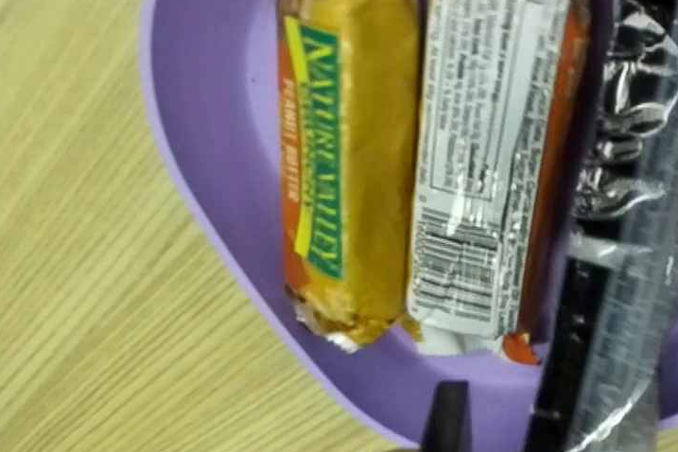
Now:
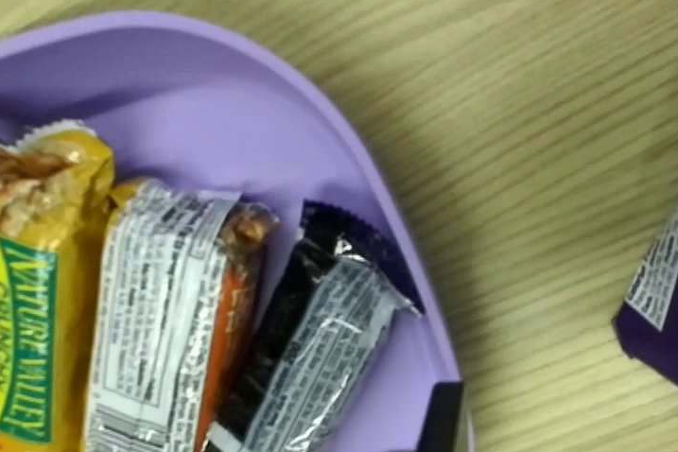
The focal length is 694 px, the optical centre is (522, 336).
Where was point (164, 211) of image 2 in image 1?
out of view
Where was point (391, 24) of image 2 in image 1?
out of view
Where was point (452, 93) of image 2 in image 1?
out of view
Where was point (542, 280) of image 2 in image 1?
out of view
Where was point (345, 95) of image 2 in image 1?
out of view
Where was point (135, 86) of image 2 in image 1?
out of view
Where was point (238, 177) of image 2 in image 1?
out of view
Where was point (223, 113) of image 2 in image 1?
out of view
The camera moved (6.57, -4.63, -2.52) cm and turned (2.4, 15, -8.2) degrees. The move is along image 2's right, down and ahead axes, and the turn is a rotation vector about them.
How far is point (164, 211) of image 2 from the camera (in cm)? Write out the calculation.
Match in image 1: out of view, so can't triangulate
Depth by eye ≈ 20.0 cm
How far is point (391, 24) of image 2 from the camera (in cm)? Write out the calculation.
Match in image 1: out of view, so can't triangulate
Depth by eye ≈ 19.5 cm
